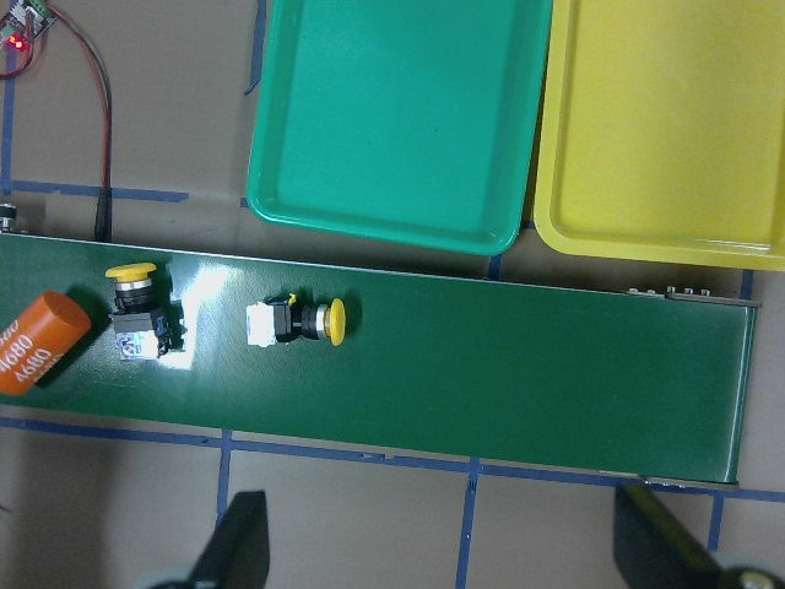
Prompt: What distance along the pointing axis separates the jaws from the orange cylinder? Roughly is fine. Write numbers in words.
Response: thirty centimetres

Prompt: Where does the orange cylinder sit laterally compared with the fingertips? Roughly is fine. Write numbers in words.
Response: left: twenty-nine centimetres

